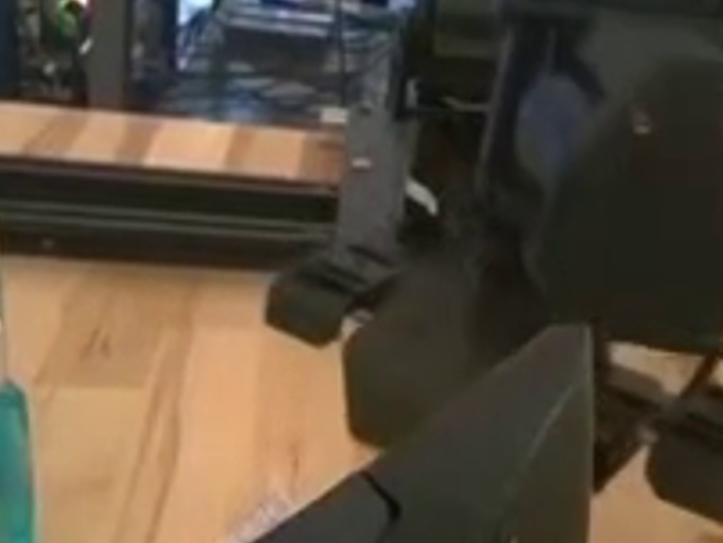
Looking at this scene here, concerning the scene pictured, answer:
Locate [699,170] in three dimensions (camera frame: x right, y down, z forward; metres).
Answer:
(0.082, -0.024, 0.278)

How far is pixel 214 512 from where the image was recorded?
0.47 m

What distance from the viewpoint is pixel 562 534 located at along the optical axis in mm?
88

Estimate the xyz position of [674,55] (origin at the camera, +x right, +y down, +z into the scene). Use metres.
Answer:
(0.074, -0.052, 0.271)

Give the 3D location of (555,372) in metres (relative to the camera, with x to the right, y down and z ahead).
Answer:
(0.015, 0.008, 0.093)

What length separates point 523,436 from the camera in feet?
0.26

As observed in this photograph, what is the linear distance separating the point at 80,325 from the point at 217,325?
59 millimetres

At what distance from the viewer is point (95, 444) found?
507mm

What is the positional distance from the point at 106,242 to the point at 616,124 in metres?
0.41

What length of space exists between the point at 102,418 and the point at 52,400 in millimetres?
24

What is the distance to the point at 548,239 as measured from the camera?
0.930ft

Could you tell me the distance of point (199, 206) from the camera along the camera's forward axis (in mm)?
668

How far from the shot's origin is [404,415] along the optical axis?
34.3 cm

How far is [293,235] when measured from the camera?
638mm

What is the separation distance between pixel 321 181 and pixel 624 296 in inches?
16.31

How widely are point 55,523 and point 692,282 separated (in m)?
0.27

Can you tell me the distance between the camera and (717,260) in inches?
11.31

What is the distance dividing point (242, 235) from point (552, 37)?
336 mm
